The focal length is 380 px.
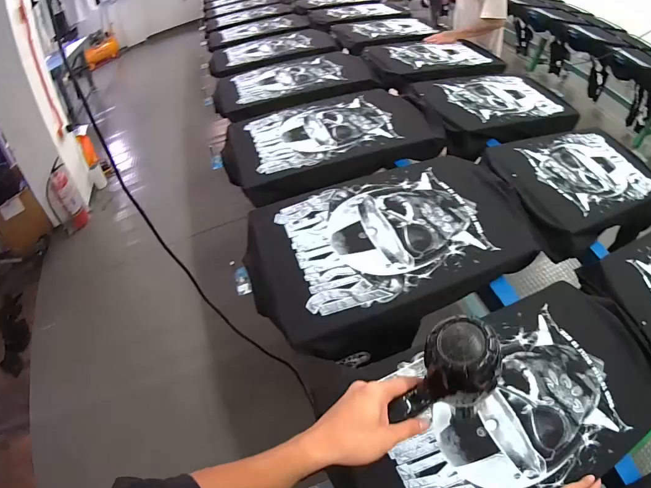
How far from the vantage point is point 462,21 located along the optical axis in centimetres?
173.1

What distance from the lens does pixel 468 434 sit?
0.556 meters

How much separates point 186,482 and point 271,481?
115 mm

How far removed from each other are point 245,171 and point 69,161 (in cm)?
195.3

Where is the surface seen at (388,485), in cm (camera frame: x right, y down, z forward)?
(8.6, 38.4, 51.2)

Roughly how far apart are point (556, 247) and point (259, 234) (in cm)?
76.1

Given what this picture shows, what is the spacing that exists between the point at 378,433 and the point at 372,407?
2.7 centimetres

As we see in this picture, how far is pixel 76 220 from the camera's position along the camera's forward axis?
2.346 meters

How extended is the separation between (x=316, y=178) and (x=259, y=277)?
0.386 m

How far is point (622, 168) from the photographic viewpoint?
0.994 metres

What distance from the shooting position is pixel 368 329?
74.8 centimetres

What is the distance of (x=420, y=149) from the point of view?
1.169 meters

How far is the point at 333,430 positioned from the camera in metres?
0.336

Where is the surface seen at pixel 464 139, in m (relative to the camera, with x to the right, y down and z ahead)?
(0.479, -0.376, 1.240)

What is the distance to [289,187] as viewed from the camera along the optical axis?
42.56 inches

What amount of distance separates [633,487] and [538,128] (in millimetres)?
1243

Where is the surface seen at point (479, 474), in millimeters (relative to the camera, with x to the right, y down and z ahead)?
(240, 383, 505)

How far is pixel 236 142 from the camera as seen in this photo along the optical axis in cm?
121.7
